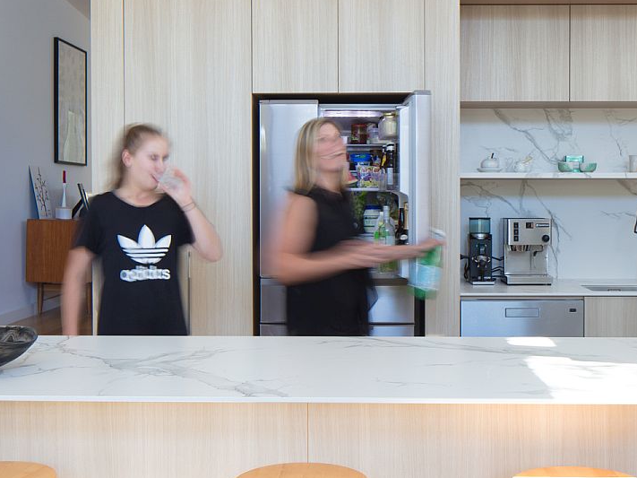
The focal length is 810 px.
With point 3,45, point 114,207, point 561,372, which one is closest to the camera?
point 561,372

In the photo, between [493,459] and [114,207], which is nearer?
[493,459]

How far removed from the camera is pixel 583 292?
400cm

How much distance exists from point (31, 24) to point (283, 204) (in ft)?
11.5

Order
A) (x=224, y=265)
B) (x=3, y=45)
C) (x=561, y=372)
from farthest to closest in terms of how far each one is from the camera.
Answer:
(x=3, y=45) > (x=224, y=265) > (x=561, y=372)

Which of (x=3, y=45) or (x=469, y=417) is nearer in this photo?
(x=469, y=417)

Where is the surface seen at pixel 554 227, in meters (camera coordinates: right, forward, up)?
(1.36, 4.59, 0.07)

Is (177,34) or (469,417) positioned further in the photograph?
(177,34)

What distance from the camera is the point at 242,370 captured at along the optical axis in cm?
205

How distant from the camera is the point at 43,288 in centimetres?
651

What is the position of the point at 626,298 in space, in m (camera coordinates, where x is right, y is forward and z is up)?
(1.54, 3.96, -0.29)

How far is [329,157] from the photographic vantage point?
8.94ft

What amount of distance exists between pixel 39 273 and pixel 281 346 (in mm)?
4328

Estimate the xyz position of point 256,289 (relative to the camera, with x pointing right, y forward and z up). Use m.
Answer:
(-0.30, 3.97, -0.24)

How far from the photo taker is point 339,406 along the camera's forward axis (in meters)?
2.03

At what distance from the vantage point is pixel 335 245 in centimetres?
275

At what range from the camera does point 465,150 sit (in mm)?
4610

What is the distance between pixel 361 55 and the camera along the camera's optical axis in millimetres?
3902

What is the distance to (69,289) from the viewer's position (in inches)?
108

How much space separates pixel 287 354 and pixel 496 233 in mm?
2609

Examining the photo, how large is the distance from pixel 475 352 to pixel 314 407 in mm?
519

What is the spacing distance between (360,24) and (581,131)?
1.53 metres

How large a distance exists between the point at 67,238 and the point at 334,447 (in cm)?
460
